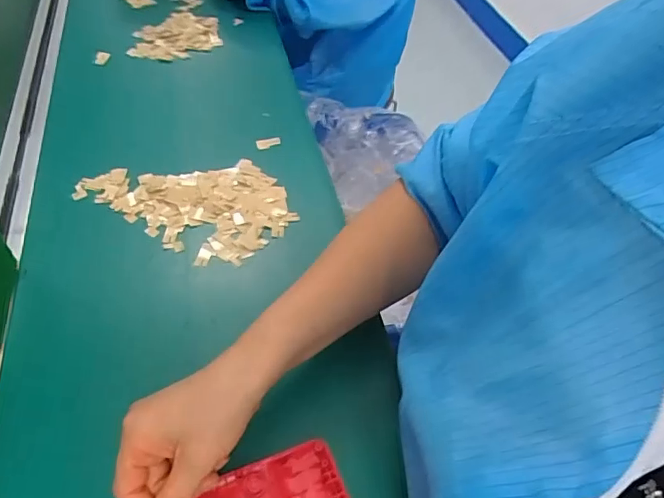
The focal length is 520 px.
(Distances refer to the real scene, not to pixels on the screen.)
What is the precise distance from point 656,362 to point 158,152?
2.879 ft

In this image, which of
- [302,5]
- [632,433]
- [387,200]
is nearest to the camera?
[632,433]

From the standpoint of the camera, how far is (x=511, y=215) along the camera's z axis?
0.264m

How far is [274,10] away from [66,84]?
1.118ft

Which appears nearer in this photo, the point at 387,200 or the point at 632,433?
the point at 632,433

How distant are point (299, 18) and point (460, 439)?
71.5 centimetres

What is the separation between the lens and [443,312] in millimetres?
308

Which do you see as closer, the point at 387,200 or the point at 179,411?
the point at 179,411

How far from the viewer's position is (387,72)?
102.9 centimetres

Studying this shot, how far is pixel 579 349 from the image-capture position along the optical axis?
22.4cm

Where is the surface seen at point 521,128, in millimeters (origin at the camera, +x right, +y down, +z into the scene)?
(85, -55, 242)

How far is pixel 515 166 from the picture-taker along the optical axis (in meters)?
0.248

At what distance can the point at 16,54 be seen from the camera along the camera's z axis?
101.9 centimetres

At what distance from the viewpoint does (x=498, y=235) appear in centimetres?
27.1

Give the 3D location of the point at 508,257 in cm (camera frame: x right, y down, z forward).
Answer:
(8.9, 0.4, 27.1)

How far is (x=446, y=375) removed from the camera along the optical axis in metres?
0.284

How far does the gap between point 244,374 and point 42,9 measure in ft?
2.269

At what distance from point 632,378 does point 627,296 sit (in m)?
0.032

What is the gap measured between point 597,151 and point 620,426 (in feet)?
0.374

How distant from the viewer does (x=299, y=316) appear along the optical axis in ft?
1.111

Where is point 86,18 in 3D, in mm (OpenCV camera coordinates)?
(-384, -360, 782)

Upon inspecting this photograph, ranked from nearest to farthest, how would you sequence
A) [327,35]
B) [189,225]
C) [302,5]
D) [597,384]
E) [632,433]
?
[632,433], [597,384], [189,225], [302,5], [327,35]
